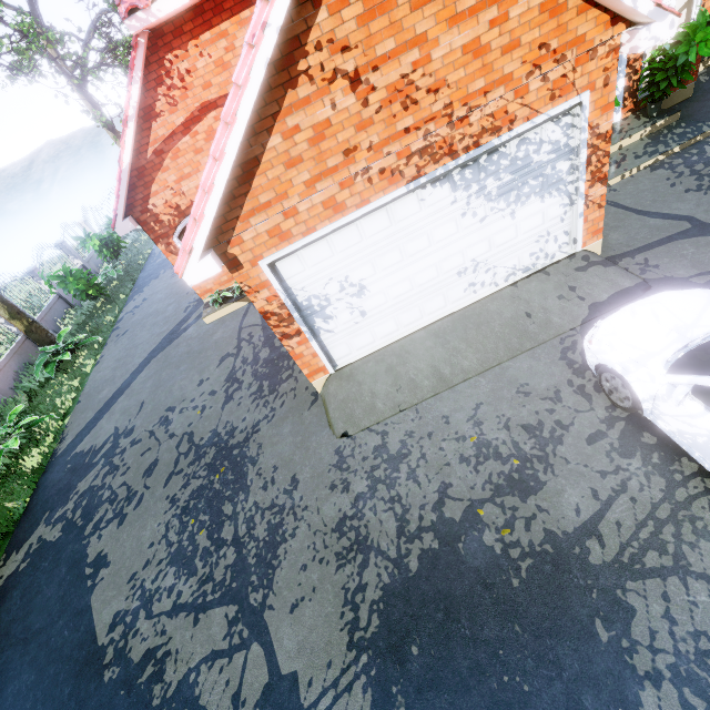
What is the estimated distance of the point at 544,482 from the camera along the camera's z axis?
14.6 feet

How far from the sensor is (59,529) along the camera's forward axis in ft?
23.6

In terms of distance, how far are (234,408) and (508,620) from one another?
604cm

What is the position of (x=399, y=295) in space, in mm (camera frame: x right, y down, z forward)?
(794, -1049, 6273)

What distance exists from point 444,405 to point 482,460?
3.64ft

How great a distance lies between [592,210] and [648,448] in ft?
13.4

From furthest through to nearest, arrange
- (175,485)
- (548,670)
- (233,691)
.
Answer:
(175,485) > (233,691) > (548,670)

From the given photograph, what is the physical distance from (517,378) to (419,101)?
13.5ft

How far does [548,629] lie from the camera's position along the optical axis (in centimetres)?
353

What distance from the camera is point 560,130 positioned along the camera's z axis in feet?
17.2

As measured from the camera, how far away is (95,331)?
14.2 meters

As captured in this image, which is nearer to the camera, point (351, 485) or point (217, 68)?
point (351, 485)

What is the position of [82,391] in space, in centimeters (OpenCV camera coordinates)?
(-853, 113, 1112)

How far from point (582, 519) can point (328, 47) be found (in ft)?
19.7

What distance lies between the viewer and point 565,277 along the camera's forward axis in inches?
248

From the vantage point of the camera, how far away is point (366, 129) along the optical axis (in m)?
4.49

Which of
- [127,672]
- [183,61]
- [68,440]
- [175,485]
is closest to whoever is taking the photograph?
[127,672]

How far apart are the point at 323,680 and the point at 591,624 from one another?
287 centimetres

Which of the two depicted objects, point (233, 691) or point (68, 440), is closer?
point (233, 691)

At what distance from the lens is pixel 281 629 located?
4434 millimetres

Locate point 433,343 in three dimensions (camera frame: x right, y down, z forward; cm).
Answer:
(142, -21, 643)

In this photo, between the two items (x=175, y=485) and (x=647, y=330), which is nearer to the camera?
(x=647, y=330)

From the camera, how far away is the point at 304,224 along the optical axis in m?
5.01
